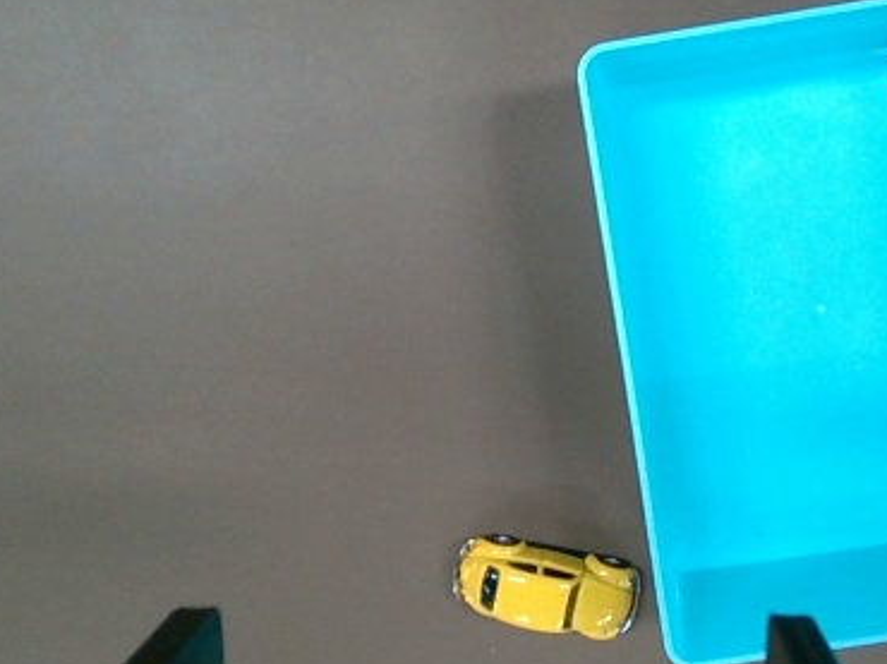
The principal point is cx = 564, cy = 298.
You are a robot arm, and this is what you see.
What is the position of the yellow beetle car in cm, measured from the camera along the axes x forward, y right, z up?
(54.5, -1.1, -17.0)

